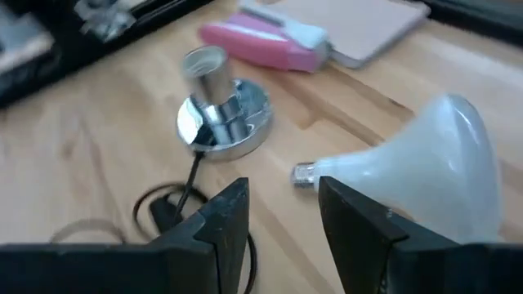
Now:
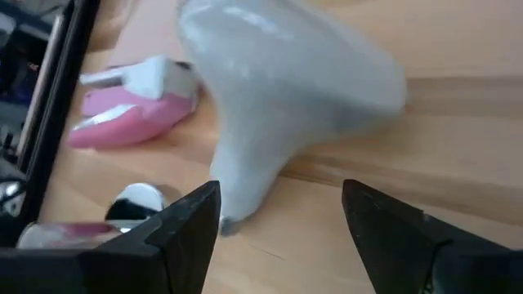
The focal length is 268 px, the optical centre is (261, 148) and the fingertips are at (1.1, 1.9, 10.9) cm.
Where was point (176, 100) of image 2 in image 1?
[314, 57]
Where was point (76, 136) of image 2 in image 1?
[214, 29]
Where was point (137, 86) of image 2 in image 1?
[294, 33]
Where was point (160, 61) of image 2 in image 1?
[324, 33]
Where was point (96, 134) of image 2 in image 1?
[240, 38]
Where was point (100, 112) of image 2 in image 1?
[249, 27]
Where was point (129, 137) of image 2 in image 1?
[258, 55]
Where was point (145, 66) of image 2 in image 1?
[311, 28]
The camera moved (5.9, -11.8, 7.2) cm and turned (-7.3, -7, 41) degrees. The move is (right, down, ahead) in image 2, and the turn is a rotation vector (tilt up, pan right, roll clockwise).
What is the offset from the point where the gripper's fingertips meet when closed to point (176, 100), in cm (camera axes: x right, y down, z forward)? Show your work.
In image 1: (314, 57)
Lens distortion: small
Corrected for the turn = (314, 57) rotated by (7.3, 7, -41) degrees = (259, -8)
Disparity in y = -8 - 100 = -108 px
Pixels from centre = -8 - 148 = -156 px
Depth = (focal length * move down - pixels from centre * move ahead) / disparity = (268 * (-11.8) - (-156) * 7.2) / (-108) = (-3162.4 - (-1123.2)) / (-108) = -2039.2 / (-108) = 18.9 cm
Right of the camera = (x - centre x) * depth / focal length = (176 - 261) * 18.9 / 268 = -6.0 cm
Down from the camera = (y - centre y) * depth / focal length = (100 - 148) * 18.9 / 268 = -3.4 cm
Offset = (right, down, depth) - fingertips = (-6.0, -3.4, 18.9) - (1.1, 1.9, 10.9) = (-7.1, -5.3, 8.0) cm
Would closing now pinch that exact spot? no
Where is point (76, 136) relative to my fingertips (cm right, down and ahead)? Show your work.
In image 1: (214, 29)
Lens distortion: small
Corrected for the turn = (214, 29) rotated by (7.3, 7, -41) degrees = (163, 45)
Disparity in y = 45 - 136 = -91 px
Pixels from centre = 45 - 148 = -103 px
Depth = (focal length * move down - pixels from centre * move ahead) / disparity = (268 * (-11.8) - (-103) * 7.2) / (-91) = (-3162.4 - (-741.6)) / (-91) = -2420.8 / (-91) = 26.6 cm
Right of the camera: about -18.6 cm
Down from the camera: about -1.1 cm
Offset = (right, down, depth) - fingertips = (-18.6, -1.1, 26.6) - (1.1, 1.9, 10.9) = (-19.7, -3.0, 15.7) cm
Would closing now pinch that exact spot? no
